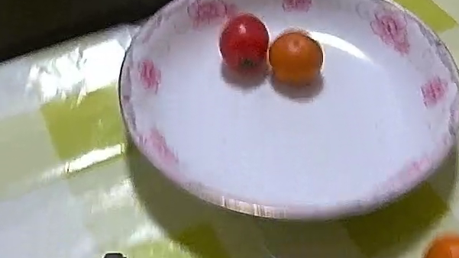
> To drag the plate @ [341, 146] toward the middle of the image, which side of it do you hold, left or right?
left
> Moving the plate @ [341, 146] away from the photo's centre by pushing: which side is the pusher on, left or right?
left
